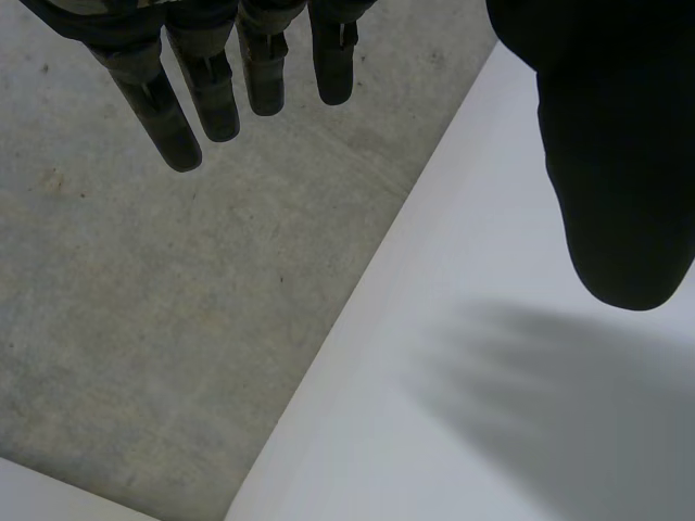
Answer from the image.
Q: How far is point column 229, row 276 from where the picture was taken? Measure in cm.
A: 58.4cm.
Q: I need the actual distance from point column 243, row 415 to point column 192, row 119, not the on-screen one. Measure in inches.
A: 16.1in.
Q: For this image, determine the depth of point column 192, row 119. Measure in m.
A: 0.565m.
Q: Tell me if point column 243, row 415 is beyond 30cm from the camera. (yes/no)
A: Yes.
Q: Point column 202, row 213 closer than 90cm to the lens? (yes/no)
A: Yes.
